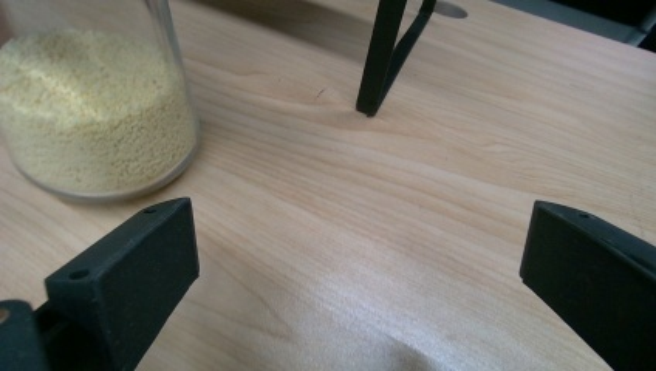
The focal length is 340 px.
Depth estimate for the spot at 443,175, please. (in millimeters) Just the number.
131
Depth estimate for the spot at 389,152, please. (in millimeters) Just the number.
134
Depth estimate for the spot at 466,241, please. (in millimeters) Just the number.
111
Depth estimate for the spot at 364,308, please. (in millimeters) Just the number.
90
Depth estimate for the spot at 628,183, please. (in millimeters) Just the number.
148
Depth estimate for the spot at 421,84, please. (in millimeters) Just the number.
175
